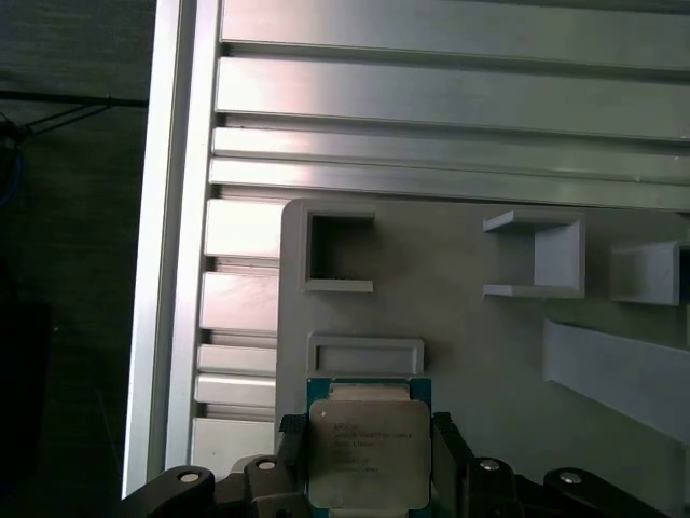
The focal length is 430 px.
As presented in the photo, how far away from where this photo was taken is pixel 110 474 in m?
1.064

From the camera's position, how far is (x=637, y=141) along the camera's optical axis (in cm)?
23.6

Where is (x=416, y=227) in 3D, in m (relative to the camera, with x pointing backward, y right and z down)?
(-0.228, 0.039, -0.019)

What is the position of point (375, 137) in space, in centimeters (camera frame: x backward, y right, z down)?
(-23.6, 1.8, -6.9)

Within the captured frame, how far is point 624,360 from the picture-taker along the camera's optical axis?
164mm

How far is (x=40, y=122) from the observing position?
99.6cm

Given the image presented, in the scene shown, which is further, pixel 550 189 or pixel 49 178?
pixel 49 178

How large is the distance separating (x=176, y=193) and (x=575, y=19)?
0.798 ft

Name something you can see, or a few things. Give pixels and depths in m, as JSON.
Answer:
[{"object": "grey plastic tray", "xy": [485, 345], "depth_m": 0.225}, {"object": "cpu", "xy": [366, 437], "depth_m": 0.149}]

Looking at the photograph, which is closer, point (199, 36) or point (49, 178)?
point (199, 36)

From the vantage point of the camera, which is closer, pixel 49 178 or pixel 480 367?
pixel 480 367

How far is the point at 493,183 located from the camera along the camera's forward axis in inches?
9.24

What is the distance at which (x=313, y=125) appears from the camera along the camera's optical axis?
0.239 metres

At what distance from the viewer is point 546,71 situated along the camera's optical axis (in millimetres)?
241

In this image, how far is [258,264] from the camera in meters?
0.237

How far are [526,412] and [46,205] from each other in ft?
4.065

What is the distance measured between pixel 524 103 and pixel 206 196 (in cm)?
18.4

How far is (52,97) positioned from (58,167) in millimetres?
241
